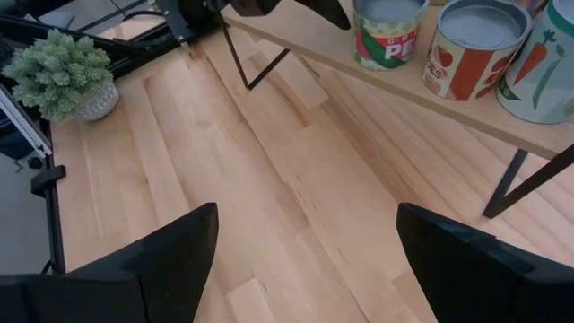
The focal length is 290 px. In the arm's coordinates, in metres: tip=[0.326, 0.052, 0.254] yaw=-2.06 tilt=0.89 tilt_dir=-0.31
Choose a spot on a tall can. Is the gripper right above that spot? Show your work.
Tall can: at (534, 91)
Where the gripper would land: (342, 289)
Gap right in the image ≈ 0.166 m
Gap up in the image ≈ 0.122 m
Image right, in the arm's axes = (cos(yaw), sin(yaw)) = (cos(-2.06), sin(-2.06)) = (-0.470, -0.883)
Image up, in the arm's axes = (-sin(yaw), cos(yaw)) = (0.883, -0.470)
Move = gap right * image right + gap up * image up = 0.166 * (-0.470, -0.883) + 0.122 * (0.883, -0.470) = (0.030, -0.204) m
New position = tip + move = (0.326, 0.052) + (0.030, -0.204) = (0.356, -0.152) m
Distance to move = sqrt(0.030^2 + (-0.204)^2) = 0.206 m
Lined up (within 0.02 m)? 0.206 >= 0.02, so no
